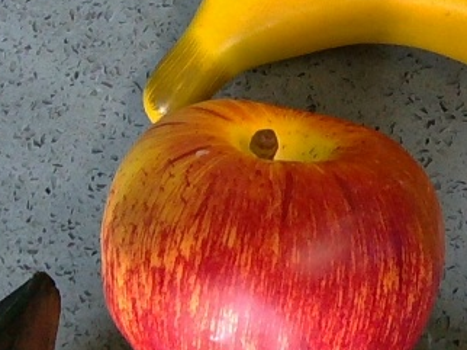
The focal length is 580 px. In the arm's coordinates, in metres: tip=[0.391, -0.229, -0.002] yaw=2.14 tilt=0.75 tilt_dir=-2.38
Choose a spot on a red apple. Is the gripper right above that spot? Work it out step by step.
Red apple: at (273, 279)
Where the gripper would land: (286, 294)
Offset right in the picture: about -0.002 m
Offset up in the picture: about 0.002 m
Picture right, in the arm's axes = (cos(yaw), sin(yaw)) = (cos(2.14), sin(2.14)) = (-0.539, 0.842)
Picture up, in the arm's axes = (-sin(yaw), cos(yaw)) = (-0.842, -0.539)
Move = offset right * picture right + offset up * picture up = -0.002 * (-0.539, 0.842) + 0.002 * (-0.842, -0.539) = (-0.001, -0.003) m
New position = tip + move = (0.391, -0.229) + (-0.001, -0.003) = (0.390, -0.232) m
Length of the move = sqrt((-0.001)^2 + (-0.003)^2) = 0.003 m
Lined up (within 0.02 m)? 0.003 < 0.02, so yes
